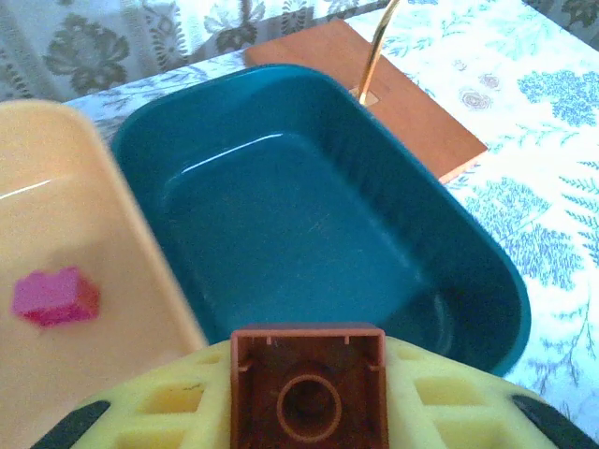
Judge whether the orange-yellow tray at pixel (x=75, y=224) lies more than 20 inches away from the camera. Answer yes or no.
No
Roughly how far is the dark teal tray at pixel (x=281, y=216) from the pink lego at pixel (x=54, y=296) in the actual scene (inches)?
That's roughly 5.8 inches.
Which of the orange-brown lego at pixel (x=307, y=379) or the point at (x=230, y=83) is the shorter distance from the camera?
The orange-brown lego at pixel (x=307, y=379).
Which one is less deep in the scene, the pink lego at pixel (x=54, y=296) or the dark teal tray at pixel (x=281, y=216)?
The closer one is the pink lego.
Give me the depth of the point at (x=164, y=427). [inches]
Somewhere near 2.3 inches.
Need depth of the point at (x=18, y=75) from the camera. [inches]
About 11.5 inches from the camera.
am i right that the point at (x=572, y=195) is further from camera than the point at (x=57, y=351)
Answer yes or no.
Yes
Estimate the camera's range to the point at (x=138, y=348). [inches]
8.4 inches or so.
